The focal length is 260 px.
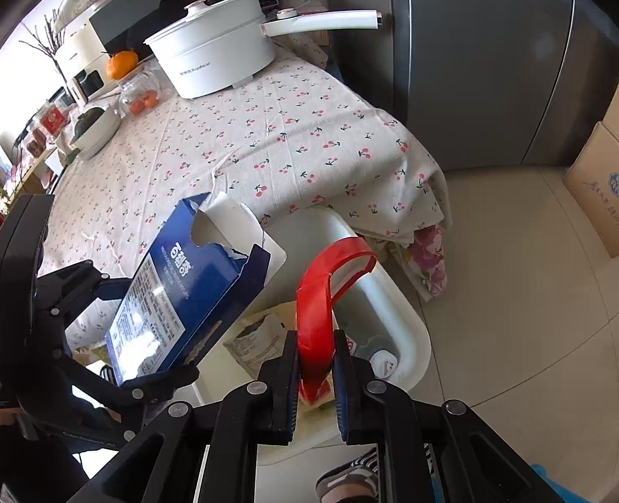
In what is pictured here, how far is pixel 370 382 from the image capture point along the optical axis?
0.246 ft

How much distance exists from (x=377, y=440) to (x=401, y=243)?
0.971 feet

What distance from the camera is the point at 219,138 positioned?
1.049 ft

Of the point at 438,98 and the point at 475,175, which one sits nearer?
the point at 438,98

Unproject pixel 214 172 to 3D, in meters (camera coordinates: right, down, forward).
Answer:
(-0.110, -0.094, 0.279)

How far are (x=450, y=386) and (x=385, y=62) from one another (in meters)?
0.646

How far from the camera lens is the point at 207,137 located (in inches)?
13.03

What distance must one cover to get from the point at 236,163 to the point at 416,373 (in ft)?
0.933

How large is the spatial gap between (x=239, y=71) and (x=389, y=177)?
342 mm

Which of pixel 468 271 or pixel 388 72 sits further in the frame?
pixel 468 271

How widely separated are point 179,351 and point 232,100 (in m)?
0.403

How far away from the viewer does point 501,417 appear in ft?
1.063

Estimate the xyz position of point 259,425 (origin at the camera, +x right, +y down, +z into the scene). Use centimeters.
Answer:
(-1.5, 4.9, 6.0)

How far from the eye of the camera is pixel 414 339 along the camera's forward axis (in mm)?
209

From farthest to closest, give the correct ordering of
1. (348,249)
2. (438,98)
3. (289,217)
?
(438,98), (289,217), (348,249)

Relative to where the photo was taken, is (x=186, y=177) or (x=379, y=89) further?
(x=379, y=89)

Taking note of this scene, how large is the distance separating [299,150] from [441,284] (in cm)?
31.6

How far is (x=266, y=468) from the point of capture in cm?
36.6

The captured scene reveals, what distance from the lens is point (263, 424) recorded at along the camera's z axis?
6.1 centimetres

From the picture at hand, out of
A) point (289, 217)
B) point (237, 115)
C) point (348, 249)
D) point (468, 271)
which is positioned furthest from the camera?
point (468, 271)

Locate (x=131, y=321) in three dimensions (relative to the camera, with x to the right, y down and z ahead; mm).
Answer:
(-136, 50, 158)

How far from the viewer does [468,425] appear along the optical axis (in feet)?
0.162

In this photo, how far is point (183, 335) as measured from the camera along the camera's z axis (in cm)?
13.5
